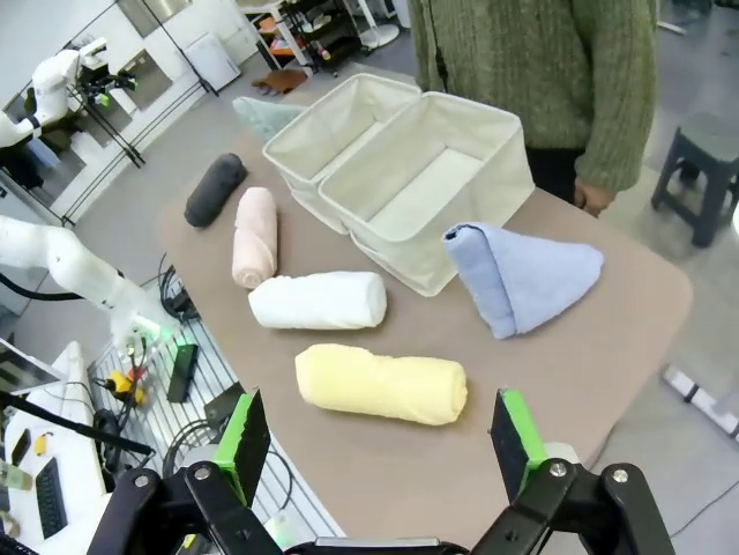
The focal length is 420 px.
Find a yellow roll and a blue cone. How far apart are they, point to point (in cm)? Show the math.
Yellow roll: pixel (380, 383), depth ~ 51.7 cm
Blue cone: pixel (525, 279), depth ~ 48.4 cm
Difference across the image ~ 21.9 cm
Depth difference = 51.7 - 48.4 = 3.3 cm
Distance = sqrt(difference across the image**2 + depth difference**2) = sqrt(21.9**2 + 3.3**2) = 22.1 cm
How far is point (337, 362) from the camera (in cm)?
55.1
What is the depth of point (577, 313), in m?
0.534
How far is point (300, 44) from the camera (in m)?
2.915
